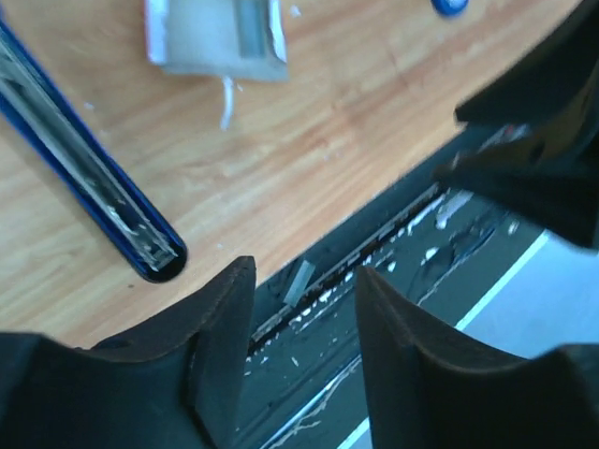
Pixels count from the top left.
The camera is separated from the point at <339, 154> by 29.0 cm.
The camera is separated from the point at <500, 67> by 36.2 cm.
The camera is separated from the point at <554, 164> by 13.6 cm.
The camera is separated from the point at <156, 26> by 20.9 cm.
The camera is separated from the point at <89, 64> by 20.5 cm.
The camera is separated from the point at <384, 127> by 30.7 cm.
